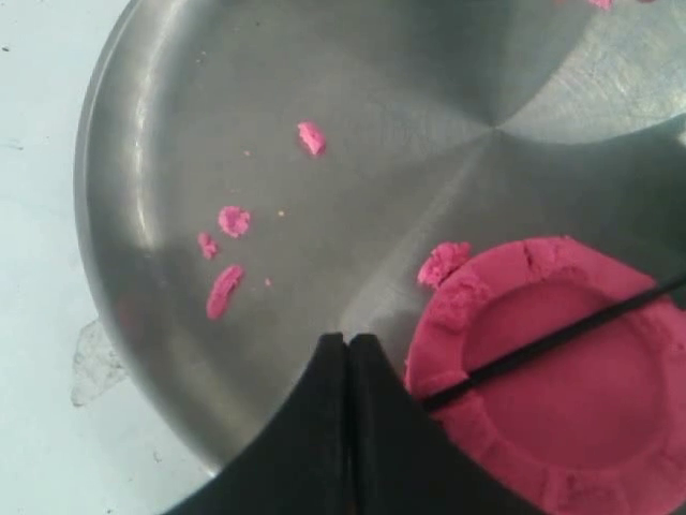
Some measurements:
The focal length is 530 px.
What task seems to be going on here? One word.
Cleaning
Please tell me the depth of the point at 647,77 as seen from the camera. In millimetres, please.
Roughly 179 mm.
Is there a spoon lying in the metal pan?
No, there's no spoon in view.
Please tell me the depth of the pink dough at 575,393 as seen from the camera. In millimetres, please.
Roughly 115 mm.
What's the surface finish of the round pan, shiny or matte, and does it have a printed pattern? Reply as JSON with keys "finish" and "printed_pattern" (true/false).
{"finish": "shiny", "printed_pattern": false}
